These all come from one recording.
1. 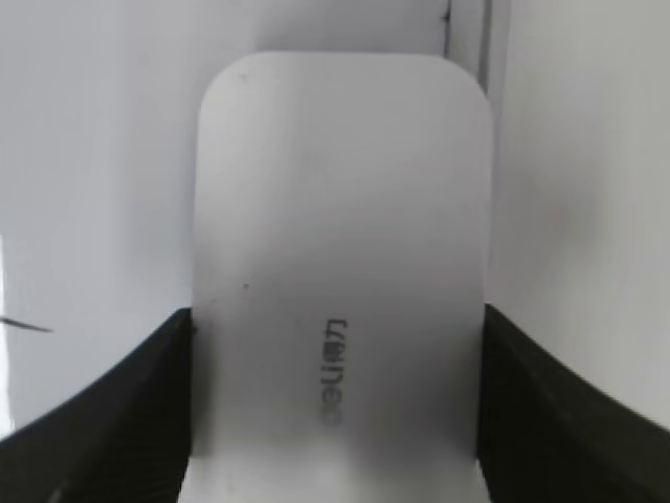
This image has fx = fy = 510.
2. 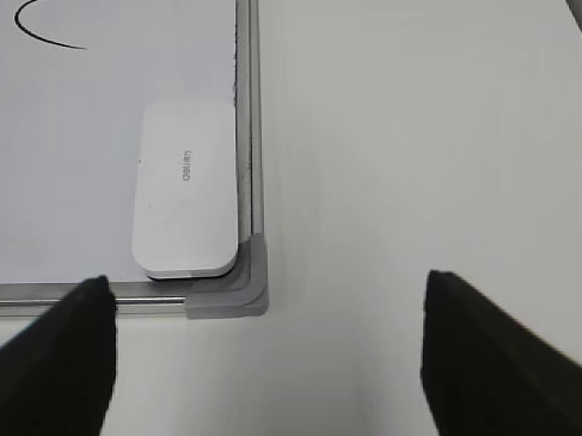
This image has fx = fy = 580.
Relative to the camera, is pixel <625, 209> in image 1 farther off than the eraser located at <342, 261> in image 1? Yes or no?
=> Yes.
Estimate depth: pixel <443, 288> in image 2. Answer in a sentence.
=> The camera sees pixel <443, 288> in image 2 at a depth of 11.2 cm.
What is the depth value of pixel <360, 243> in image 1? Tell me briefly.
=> Pixel <360, 243> in image 1 sits 10.2 cm from the camera.
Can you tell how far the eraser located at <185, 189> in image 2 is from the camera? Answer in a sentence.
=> The eraser located at <185, 189> in image 2 appears at a camera distance of 37.4 cm.
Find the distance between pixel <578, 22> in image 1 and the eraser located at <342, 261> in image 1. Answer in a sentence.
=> The distance of pixel <578, 22> in image 1 from the eraser located at <342, 261> in image 1 is about 12.0 cm.
